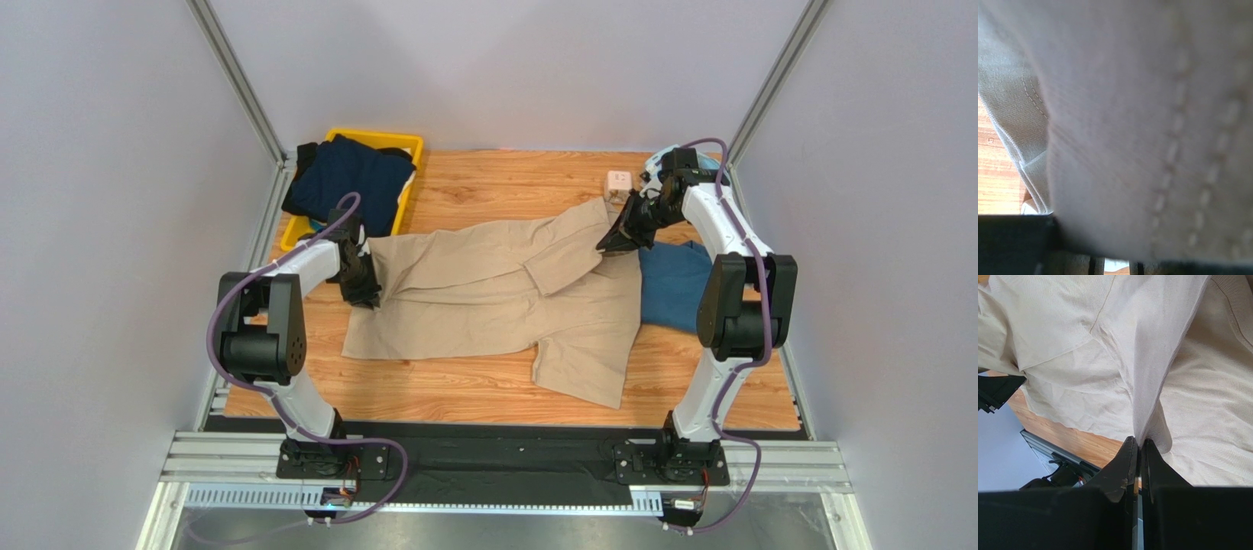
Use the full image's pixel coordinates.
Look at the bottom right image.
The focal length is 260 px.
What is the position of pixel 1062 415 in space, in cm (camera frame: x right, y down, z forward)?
(-11.2, 0.7, 56.7)

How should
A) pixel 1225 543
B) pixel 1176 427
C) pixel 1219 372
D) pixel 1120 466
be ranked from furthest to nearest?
pixel 1176 427
pixel 1219 372
pixel 1120 466
pixel 1225 543

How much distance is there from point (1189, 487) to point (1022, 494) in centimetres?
2.3

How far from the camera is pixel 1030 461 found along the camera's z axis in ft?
3.38

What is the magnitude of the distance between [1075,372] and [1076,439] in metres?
0.24

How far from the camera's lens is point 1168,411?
12.19 inches

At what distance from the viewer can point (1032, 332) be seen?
0.42 meters

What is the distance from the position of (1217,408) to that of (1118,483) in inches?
7.93

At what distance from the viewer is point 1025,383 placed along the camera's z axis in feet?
1.95

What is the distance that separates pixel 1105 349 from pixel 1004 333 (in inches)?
9.53

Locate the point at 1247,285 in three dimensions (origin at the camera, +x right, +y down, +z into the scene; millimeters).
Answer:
(86, -83, 158)

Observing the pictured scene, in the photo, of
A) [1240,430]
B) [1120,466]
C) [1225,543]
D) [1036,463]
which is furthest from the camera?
[1036,463]

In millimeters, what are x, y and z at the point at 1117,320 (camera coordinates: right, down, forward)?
(2, -93, 259)

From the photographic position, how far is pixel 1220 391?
23.6 centimetres

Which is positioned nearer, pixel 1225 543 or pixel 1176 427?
pixel 1225 543

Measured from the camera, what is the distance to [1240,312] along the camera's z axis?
0.17 meters

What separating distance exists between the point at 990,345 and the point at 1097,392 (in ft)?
0.71

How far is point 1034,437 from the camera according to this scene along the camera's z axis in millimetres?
884

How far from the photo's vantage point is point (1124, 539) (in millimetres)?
61

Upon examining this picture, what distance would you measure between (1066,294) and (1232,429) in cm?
24.4

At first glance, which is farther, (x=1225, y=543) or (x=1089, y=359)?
(x=1089, y=359)

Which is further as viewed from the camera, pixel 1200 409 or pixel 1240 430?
pixel 1200 409

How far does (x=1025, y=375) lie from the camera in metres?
0.56
